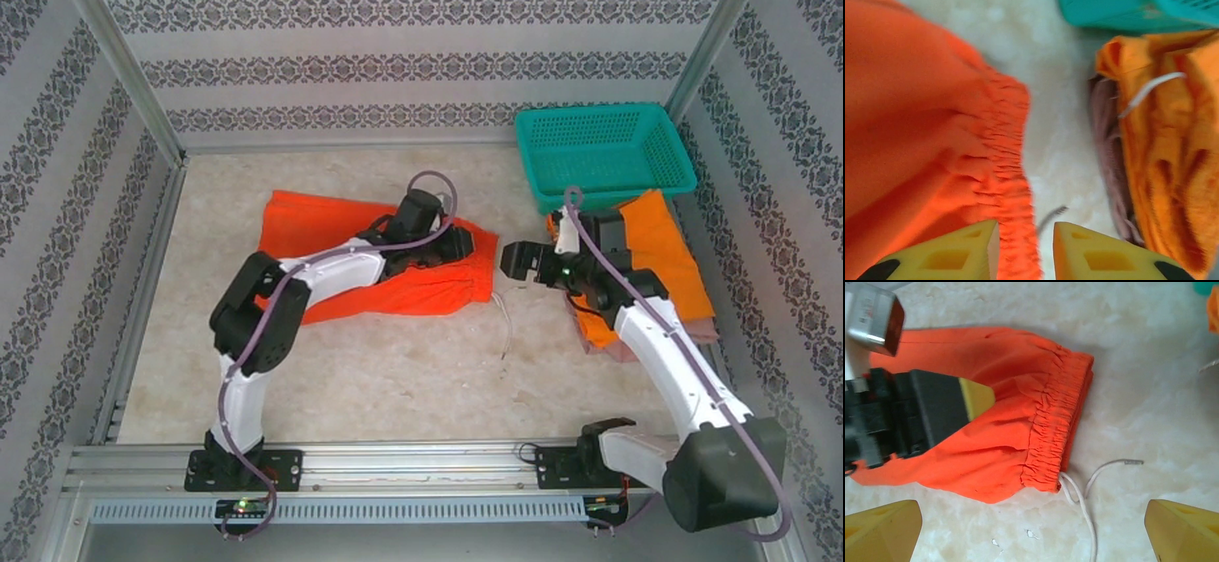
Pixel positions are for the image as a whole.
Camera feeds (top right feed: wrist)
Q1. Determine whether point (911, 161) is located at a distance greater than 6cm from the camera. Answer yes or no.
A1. Yes.

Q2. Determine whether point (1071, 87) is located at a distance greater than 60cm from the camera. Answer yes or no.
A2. No.

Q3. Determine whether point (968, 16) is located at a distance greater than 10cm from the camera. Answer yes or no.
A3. Yes.

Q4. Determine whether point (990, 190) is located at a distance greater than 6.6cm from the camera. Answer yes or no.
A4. Yes.

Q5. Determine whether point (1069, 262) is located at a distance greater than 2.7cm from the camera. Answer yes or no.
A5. Yes.

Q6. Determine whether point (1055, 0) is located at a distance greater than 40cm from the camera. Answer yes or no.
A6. No.

